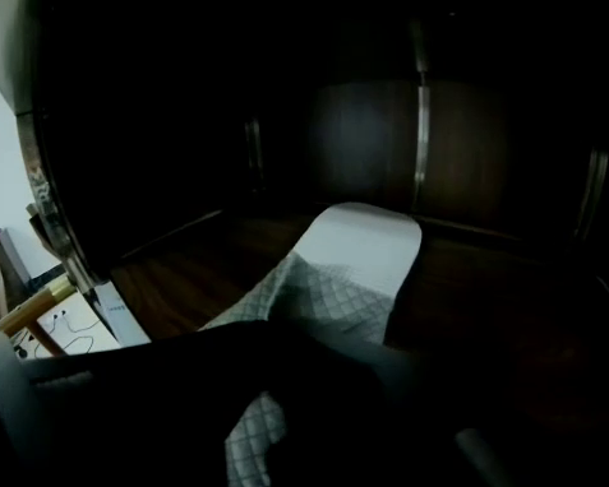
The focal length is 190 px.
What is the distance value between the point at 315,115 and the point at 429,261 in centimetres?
34.3

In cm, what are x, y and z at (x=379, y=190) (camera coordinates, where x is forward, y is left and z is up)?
(37.7, -15.4, 10.4)

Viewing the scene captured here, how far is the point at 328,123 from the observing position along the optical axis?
14.01 inches

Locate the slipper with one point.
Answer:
[354,269]

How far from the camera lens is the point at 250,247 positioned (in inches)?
10.46

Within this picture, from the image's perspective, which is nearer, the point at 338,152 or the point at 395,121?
the point at 395,121

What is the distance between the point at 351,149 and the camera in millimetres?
364

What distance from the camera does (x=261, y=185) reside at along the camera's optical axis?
0.50 meters

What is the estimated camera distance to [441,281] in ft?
0.67

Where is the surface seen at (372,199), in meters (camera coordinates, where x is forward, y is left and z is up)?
(0.392, -0.142, 0.089)

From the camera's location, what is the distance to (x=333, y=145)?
1.232 ft

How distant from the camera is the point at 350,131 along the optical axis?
13.67 inches

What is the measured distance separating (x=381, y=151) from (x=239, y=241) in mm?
307

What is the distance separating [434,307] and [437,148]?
28.0 centimetres

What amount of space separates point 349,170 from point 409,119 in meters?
0.15

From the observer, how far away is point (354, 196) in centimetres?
40.9

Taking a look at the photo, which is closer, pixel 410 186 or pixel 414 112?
pixel 414 112
